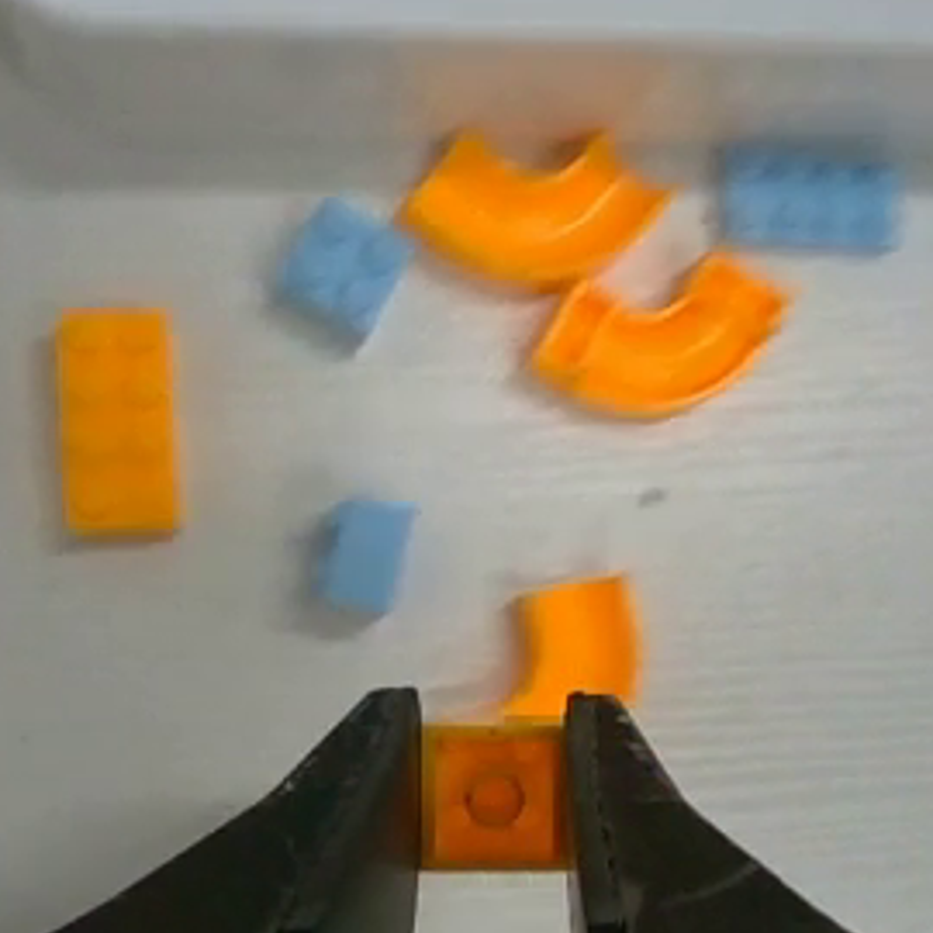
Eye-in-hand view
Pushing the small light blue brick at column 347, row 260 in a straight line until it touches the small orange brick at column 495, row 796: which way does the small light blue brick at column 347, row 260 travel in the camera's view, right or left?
Right
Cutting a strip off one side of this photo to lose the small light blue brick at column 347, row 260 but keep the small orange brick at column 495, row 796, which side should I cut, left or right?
Left
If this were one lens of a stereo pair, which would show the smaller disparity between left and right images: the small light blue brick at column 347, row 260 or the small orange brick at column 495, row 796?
The small light blue brick
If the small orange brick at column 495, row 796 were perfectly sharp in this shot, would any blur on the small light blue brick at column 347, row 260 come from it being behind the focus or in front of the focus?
Behind the focus
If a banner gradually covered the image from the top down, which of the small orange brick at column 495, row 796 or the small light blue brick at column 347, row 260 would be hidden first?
The small light blue brick
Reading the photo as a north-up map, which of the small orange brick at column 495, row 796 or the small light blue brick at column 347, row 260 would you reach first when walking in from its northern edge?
The small light blue brick
